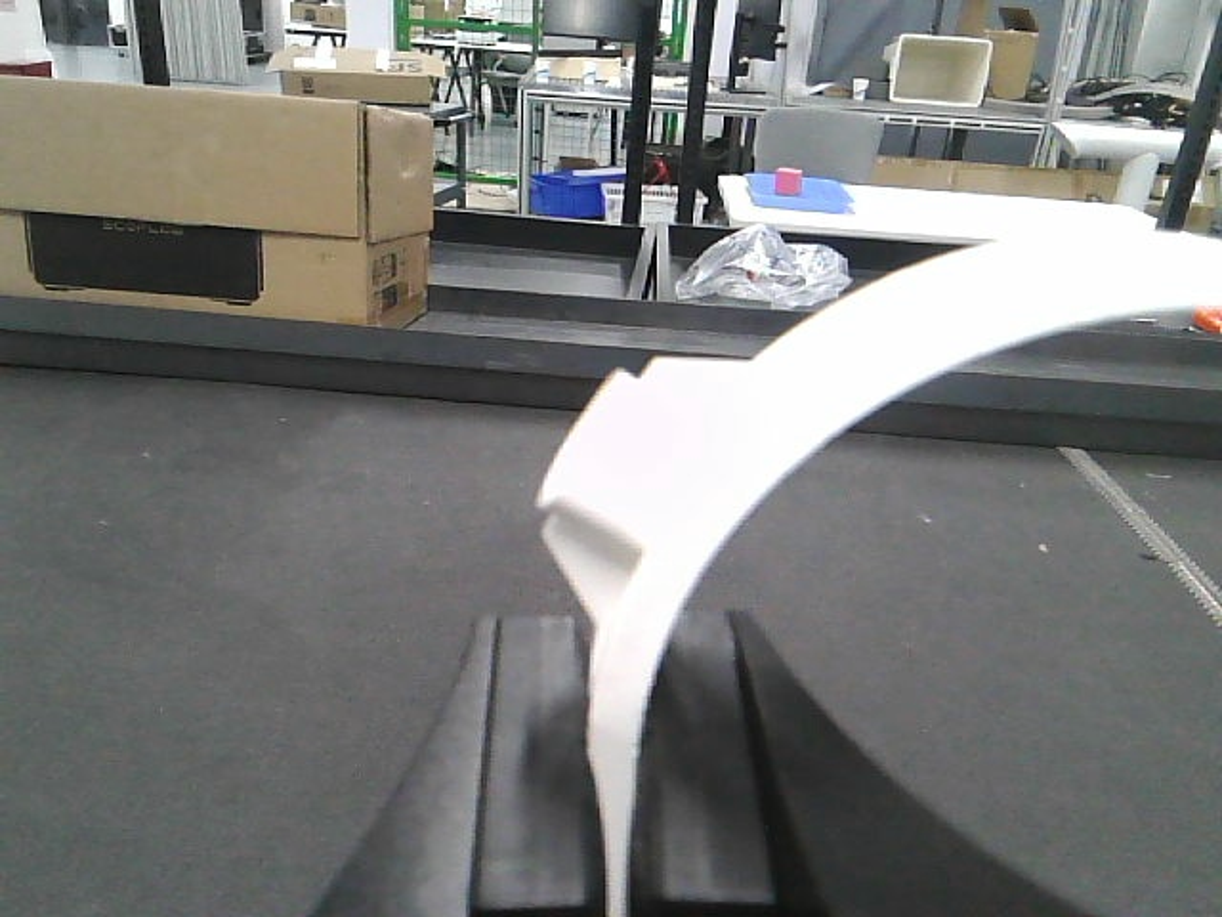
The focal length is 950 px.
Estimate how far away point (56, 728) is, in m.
0.563
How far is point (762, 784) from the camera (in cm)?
8.2
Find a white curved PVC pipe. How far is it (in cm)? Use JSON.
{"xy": [676, 449], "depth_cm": 9.4}
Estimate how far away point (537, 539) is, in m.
0.777
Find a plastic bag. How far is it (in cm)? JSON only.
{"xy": [753, 266], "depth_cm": 165.8}
